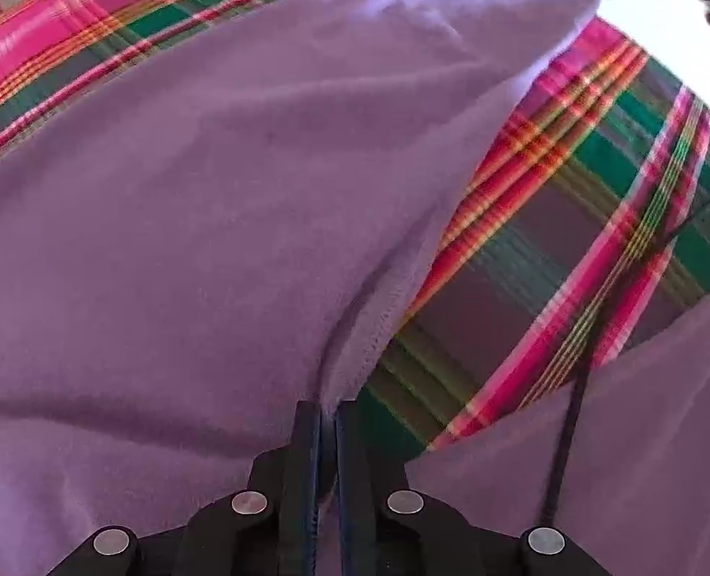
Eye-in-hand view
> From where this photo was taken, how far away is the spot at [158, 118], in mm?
214 millimetres
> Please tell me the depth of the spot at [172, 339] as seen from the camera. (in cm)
16.4 centimetres
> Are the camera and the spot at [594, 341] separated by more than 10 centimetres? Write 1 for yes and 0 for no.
1
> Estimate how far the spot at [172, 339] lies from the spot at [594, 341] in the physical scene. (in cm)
19.0 centimetres
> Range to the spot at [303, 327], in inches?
6.7 inches
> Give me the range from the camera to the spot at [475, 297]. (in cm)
20.0 centimetres
